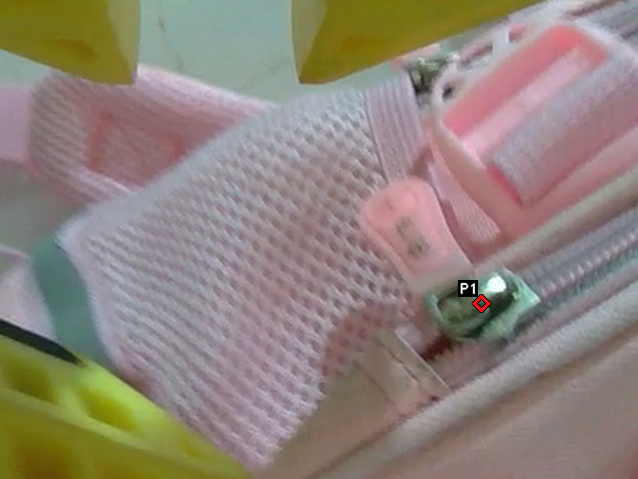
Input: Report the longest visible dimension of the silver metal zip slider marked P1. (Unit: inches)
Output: 0.6 inches.
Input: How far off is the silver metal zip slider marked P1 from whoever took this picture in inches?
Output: 4.2 inches.
